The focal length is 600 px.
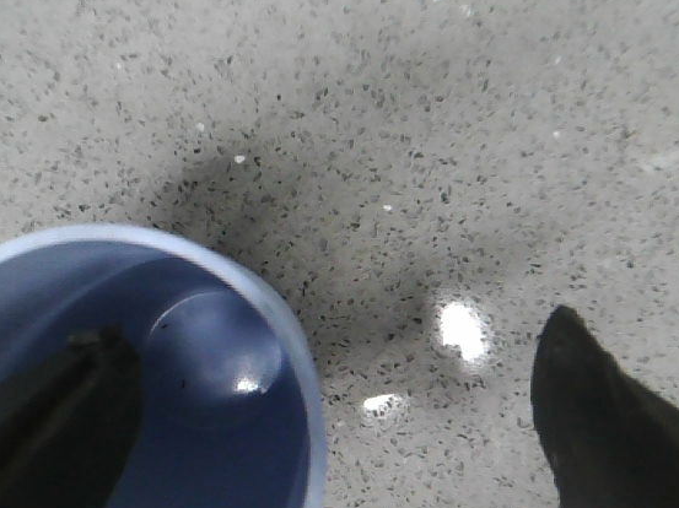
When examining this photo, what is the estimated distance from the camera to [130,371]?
0.319ft

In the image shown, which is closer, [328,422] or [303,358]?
[303,358]

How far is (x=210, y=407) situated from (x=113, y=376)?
0.400ft

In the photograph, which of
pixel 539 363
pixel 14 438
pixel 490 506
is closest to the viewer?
pixel 14 438

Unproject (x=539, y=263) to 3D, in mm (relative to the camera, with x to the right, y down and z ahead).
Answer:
(70, 3, 211)

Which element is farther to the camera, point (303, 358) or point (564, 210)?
point (564, 210)

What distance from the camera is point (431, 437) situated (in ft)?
0.686

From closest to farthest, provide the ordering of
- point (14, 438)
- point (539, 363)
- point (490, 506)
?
point (14, 438) < point (539, 363) < point (490, 506)

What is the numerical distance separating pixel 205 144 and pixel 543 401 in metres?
0.151

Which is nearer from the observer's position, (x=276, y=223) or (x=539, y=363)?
(x=539, y=363)

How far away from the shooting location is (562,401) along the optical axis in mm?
94

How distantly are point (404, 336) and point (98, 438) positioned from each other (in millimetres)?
135

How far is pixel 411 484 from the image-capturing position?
0.208 metres

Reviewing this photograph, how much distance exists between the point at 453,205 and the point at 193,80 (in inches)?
4.00

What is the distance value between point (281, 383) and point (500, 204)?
9.9cm

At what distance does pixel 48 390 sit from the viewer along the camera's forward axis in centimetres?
7.8

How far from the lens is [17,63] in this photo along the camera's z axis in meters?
0.212

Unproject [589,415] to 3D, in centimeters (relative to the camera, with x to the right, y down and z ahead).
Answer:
(3.6, 2.3, 8.7)

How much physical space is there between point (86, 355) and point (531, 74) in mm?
182

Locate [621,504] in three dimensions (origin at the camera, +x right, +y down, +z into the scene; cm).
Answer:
(3.7, 3.3, 7.9)

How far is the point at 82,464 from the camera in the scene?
8.5cm

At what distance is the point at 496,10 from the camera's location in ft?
0.703

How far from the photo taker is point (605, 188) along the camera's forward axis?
0.212 m
